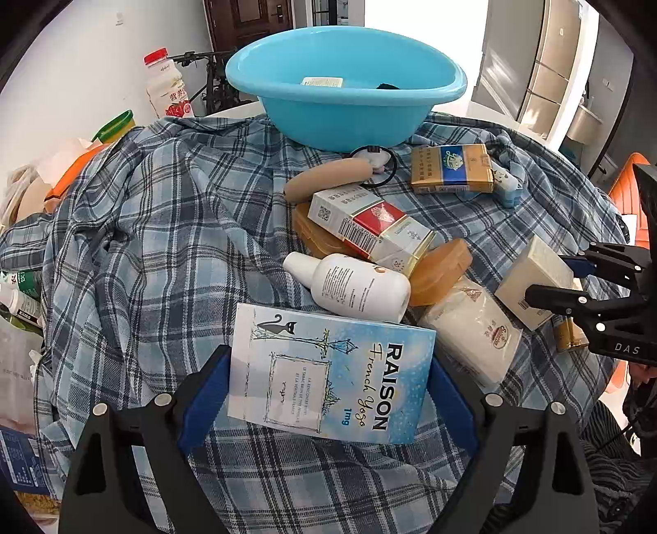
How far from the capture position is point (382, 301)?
14.2 centimetres

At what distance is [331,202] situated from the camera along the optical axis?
0.171 metres

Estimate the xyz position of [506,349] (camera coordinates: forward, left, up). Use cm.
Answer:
(13.7, -12.2, -5.0)

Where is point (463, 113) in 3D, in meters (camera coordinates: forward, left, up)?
(0.400, -0.290, 0.351)

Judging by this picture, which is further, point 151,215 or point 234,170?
point 234,170

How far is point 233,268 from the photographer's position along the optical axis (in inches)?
7.51

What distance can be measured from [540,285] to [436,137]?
26.1 centimetres

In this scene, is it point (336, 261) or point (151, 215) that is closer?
point (336, 261)

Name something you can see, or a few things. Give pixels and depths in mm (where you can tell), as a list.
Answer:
- plaid shirt (164, 246): 186 mm
- milk drink bottle (166, 86)
- plastic wash basin (345, 86)
- dark wooden entrance door (246, 20)

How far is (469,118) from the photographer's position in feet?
0.975

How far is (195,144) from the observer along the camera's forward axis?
0.222 metres

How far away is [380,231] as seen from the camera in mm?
163

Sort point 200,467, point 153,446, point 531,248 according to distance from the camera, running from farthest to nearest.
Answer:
point 531,248, point 200,467, point 153,446

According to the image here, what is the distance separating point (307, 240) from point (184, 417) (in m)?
0.151

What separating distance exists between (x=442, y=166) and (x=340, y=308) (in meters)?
0.181

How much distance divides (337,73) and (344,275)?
1.319 ft

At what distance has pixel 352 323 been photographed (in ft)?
0.330

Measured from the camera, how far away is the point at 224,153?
235mm
